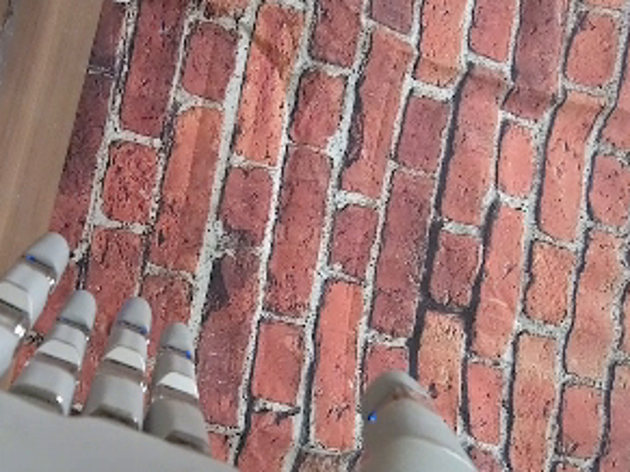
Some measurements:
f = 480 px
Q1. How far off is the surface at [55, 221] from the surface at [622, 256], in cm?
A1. 71

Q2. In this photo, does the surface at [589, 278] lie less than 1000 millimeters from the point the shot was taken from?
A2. yep

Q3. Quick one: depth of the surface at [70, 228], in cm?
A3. 49

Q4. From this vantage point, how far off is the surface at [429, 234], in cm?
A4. 66

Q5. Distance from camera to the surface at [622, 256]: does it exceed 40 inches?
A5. nope

